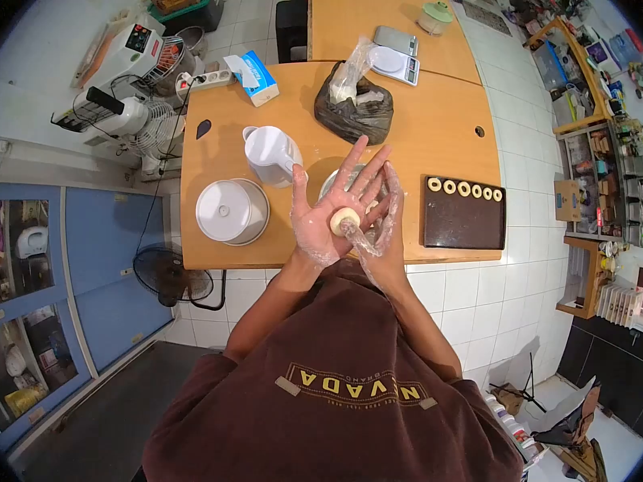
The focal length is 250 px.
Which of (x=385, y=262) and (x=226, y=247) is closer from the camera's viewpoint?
(x=385, y=262)

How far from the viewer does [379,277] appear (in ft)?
1.015

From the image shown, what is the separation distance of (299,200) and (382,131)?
20.29 inches

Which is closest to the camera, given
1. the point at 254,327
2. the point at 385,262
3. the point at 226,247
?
the point at 385,262

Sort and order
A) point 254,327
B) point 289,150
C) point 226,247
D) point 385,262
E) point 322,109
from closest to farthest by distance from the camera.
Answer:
point 385,262, point 254,327, point 289,150, point 322,109, point 226,247

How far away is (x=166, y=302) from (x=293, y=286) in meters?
1.230

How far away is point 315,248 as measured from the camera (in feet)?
1.108

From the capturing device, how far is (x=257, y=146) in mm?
541

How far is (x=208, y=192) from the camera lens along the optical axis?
623mm

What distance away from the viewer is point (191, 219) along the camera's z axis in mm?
762

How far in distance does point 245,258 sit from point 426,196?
0.639 meters

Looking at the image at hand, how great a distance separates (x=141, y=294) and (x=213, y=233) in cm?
81.3

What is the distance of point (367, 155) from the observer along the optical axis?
2.513ft

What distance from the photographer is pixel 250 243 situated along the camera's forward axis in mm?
787

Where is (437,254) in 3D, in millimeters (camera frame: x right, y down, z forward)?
(391, 42, 772)

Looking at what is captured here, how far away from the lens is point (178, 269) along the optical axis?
119.2 centimetres

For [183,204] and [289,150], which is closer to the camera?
[289,150]

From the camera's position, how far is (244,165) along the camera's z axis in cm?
75.2

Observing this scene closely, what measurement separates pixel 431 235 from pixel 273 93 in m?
0.702

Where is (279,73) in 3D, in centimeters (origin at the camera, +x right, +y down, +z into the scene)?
(-15.2, -61.1, 73.9)

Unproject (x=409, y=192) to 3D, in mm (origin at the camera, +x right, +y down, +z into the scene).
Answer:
(288, -160, 766)

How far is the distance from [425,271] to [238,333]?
1449 millimetres
